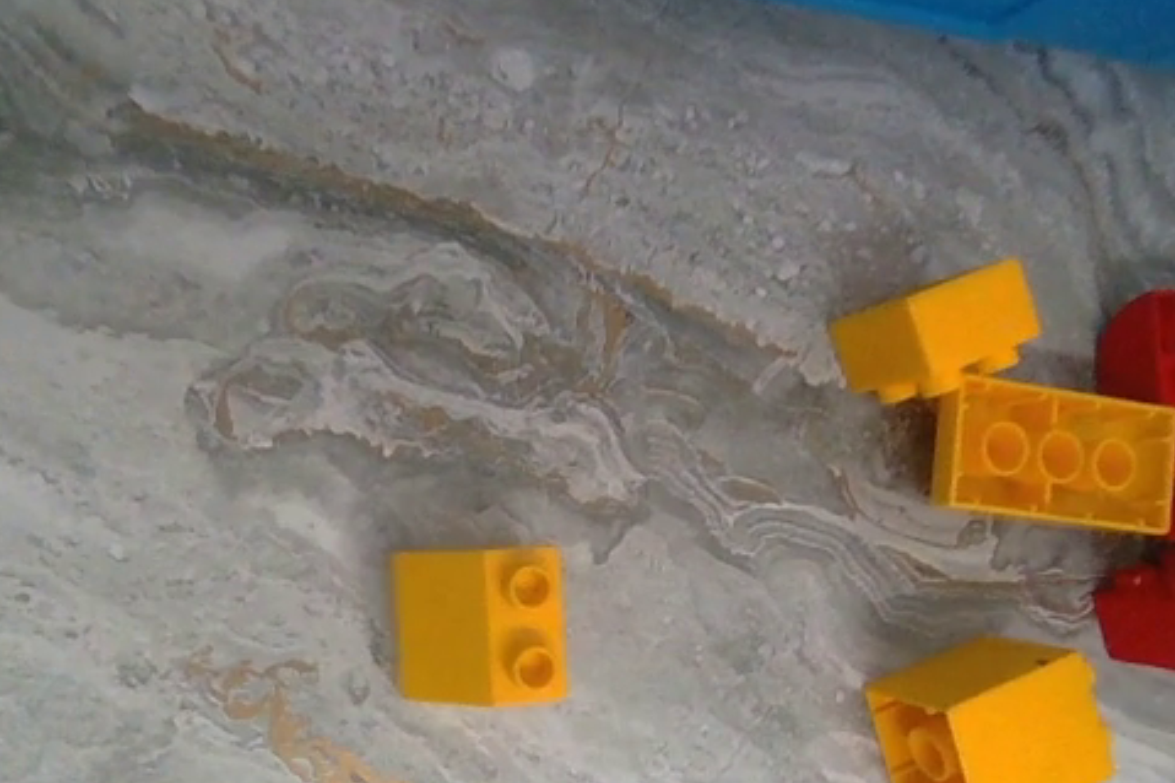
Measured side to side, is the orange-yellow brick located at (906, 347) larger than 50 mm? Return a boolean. False
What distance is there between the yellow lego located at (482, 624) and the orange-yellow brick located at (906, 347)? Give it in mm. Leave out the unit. 116
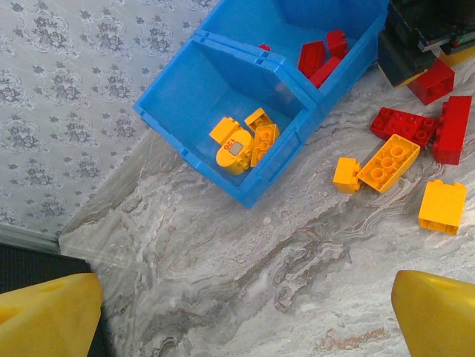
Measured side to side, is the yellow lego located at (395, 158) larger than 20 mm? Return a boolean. True
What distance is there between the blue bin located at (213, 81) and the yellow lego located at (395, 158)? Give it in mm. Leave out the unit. 323
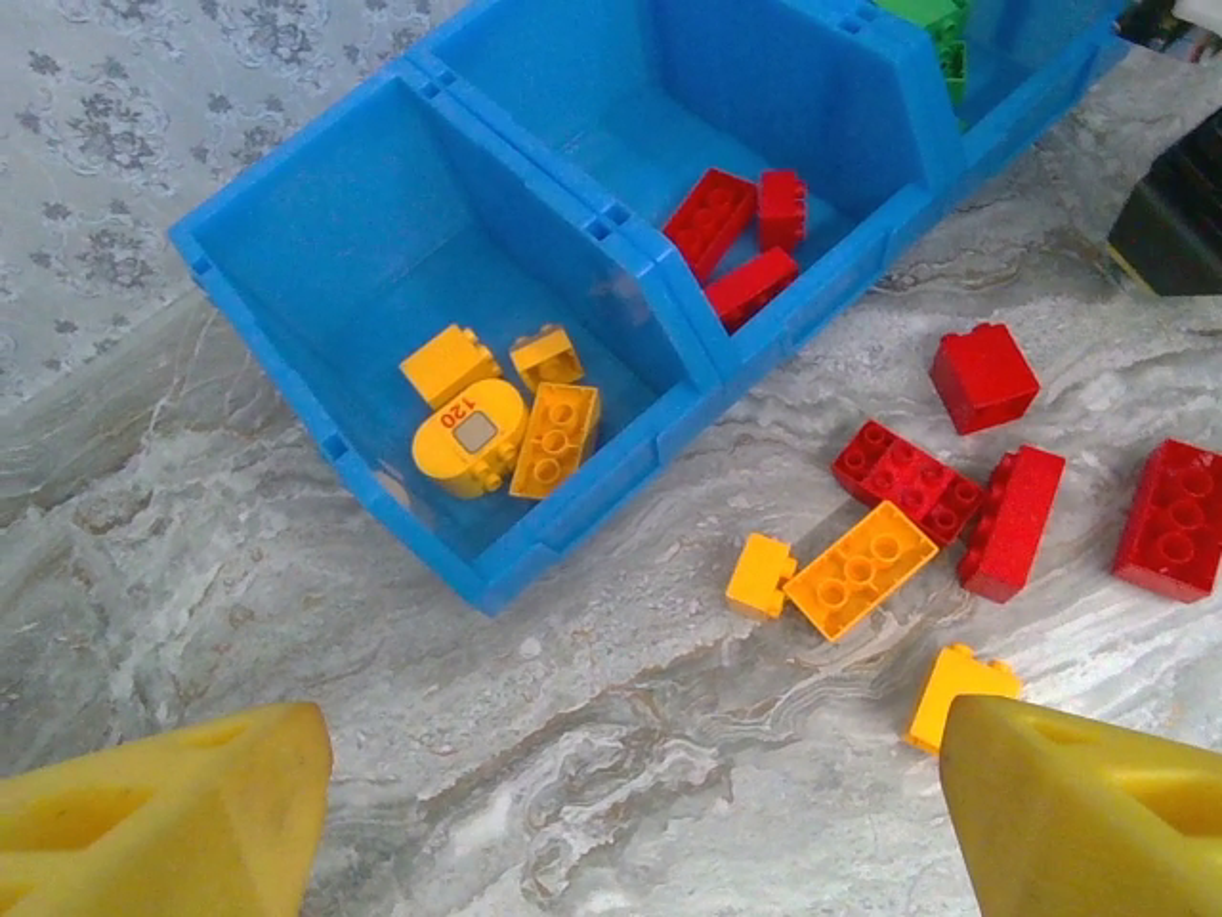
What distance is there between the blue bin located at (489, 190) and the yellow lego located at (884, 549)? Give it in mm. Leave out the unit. 269
